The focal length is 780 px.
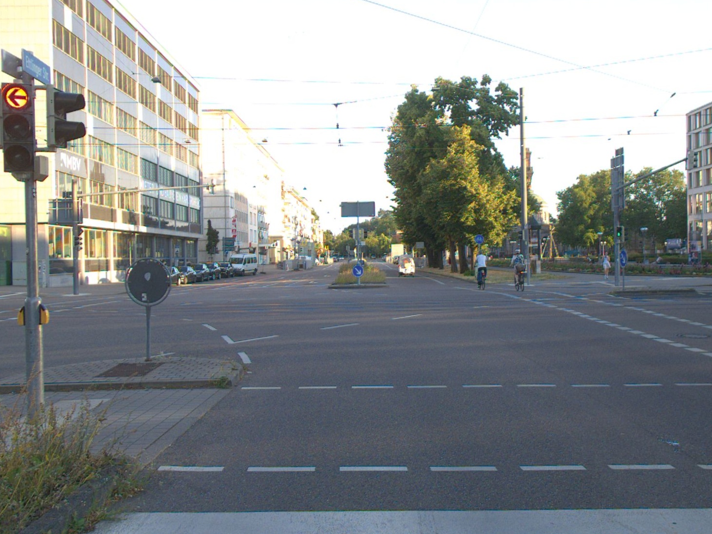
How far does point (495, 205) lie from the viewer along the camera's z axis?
198 feet

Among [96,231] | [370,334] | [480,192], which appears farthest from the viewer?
[96,231]

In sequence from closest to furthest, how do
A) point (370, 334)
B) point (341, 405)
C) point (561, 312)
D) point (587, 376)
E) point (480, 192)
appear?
point (341, 405), point (587, 376), point (370, 334), point (561, 312), point (480, 192)

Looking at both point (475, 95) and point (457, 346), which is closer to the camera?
point (457, 346)

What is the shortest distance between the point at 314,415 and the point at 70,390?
3.54 m

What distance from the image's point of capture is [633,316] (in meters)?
19.1

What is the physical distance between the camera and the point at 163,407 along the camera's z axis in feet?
27.8

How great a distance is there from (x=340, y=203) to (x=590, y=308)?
2625 cm

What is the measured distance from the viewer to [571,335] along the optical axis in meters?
15.6

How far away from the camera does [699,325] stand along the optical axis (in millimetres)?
16881

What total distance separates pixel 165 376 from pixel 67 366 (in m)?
2.02

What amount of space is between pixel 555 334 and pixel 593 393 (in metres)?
6.56

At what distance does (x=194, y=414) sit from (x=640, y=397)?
502 centimetres

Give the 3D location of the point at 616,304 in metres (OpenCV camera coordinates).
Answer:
(7.61, 1.04, 22.69)

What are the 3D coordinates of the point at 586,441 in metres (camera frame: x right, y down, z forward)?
(2.02, 1.45, 6.81)

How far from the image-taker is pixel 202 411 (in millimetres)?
8255

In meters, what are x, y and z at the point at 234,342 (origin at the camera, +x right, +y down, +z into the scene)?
(-2.35, 1.39, 15.31)

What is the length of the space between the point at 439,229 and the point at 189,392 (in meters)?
65.8

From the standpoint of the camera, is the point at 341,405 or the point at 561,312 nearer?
the point at 341,405

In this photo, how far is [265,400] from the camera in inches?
352

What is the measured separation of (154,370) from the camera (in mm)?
10806

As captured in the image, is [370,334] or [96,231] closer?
[370,334]

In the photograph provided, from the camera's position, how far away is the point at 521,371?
11091 millimetres
